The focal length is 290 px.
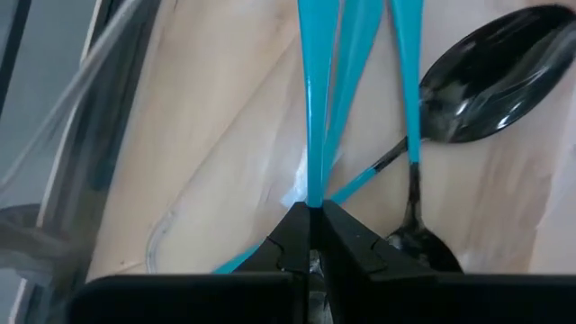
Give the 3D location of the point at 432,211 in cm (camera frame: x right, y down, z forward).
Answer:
(6.7, 2.2, 13.7)

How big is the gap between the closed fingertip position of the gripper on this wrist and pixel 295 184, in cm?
4.3

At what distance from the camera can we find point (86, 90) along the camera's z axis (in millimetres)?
166

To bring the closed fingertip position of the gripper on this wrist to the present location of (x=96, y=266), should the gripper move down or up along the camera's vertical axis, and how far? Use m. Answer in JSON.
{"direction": "down", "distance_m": 0.041}

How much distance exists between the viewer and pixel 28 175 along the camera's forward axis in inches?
6.51

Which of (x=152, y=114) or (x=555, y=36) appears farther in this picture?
(x=152, y=114)

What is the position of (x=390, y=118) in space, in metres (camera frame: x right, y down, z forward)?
(0.049, -0.023, 0.142)

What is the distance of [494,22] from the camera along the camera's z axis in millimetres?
118

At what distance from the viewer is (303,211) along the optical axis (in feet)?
0.310

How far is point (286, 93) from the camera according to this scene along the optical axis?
15.6cm

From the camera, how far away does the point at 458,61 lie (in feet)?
0.405

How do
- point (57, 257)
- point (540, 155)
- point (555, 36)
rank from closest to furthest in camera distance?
point (555, 36)
point (540, 155)
point (57, 257)

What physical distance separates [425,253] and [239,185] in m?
0.096

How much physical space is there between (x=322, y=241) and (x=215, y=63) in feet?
0.403

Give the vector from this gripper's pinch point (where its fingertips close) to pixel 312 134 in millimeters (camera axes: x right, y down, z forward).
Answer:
(-2, -30, -8)

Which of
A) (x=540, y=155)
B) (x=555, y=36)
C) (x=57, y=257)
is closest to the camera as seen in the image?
(x=555, y=36)

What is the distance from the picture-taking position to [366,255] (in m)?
0.065

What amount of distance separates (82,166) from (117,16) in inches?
3.48

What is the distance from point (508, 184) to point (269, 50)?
0.444ft

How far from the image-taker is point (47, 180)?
0.163 m

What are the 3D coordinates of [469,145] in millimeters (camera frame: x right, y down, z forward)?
(84, -9, 135)

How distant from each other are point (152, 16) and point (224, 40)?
50 millimetres

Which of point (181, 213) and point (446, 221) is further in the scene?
point (181, 213)

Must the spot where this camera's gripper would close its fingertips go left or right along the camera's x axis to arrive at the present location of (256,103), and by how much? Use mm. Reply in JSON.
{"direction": "left", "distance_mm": 28}

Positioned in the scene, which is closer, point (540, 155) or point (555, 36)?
point (555, 36)

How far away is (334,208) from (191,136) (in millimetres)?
102

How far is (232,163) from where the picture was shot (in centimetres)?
15.9
